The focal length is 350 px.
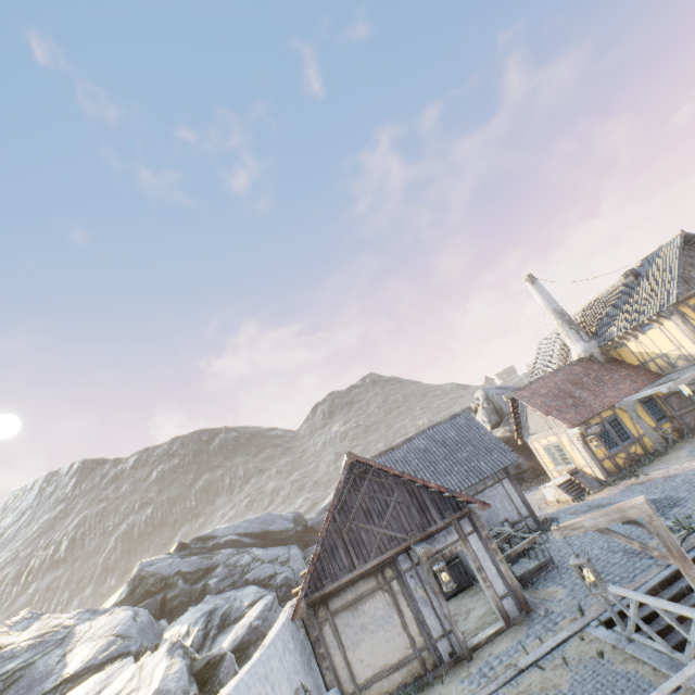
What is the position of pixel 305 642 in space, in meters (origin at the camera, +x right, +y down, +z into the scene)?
(-1.15, 8.10, 9.55)

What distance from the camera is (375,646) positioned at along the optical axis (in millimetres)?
9352

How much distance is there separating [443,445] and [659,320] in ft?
42.0

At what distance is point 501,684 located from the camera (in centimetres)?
768

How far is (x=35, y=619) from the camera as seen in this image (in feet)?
59.4

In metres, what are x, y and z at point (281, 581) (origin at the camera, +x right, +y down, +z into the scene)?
(-4.12, 14.69, 21.81)

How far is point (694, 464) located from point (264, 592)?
67.7ft

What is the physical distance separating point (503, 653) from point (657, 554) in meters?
5.76

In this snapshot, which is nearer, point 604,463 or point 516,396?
point 604,463

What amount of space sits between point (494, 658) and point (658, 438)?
1515 centimetres

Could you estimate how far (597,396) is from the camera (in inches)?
735

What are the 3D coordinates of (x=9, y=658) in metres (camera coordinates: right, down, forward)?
(-14.31, 13.16, 14.70)

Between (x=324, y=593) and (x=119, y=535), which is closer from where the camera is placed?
(x=324, y=593)

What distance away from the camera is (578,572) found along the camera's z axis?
569 centimetres

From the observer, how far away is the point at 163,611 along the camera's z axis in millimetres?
22344

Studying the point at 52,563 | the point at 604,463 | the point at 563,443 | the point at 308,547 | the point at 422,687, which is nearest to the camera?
the point at 422,687

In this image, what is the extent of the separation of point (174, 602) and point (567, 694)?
932 inches

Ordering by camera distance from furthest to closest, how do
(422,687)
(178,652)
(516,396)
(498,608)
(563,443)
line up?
(516,396), (563,443), (178,652), (498,608), (422,687)

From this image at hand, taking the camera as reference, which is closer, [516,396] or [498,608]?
[498,608]

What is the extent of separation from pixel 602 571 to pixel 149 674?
13347mm

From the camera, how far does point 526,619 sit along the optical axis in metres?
9.61

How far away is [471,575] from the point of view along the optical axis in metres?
13.2

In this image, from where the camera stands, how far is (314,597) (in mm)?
9477
